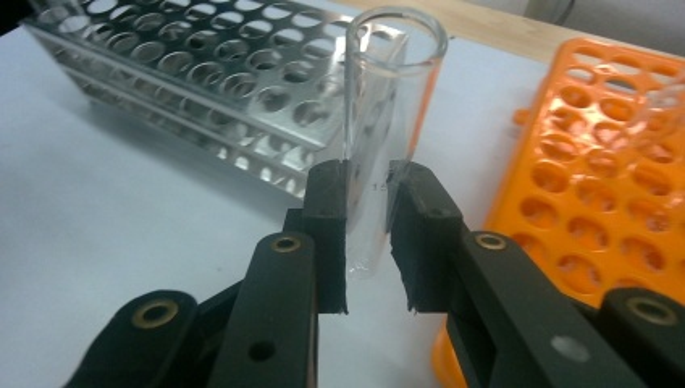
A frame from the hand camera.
Prompt: Work out which of pixel x=109, y=228 and the orange rack @ x=606, y=177 is closer to the camera. Reply in plain English.
Response: That's the orange rack @ x=606, y=177.

Prompt: Based on this photo, what's the distance between the metal rack @ x=201, y=80 and the orange rack @ x=606, y=177? Reply in plain English.
Response: roughly 219 millimeters

Prompt: distance camera the metal rack @ x=201, y=80
Reply in plain English.
Response: Roughly 194 millimeters.

Prompt: Is it pixel x=449, y=214 or pixel x=592, y=70 that's closer to the camera? Reply in plain English.
Response: Pixel x=449, y=214.

Prompt: Check if pixel x=104, y=303 is closer to camera than pixel x=193, y=210.
Response: yes

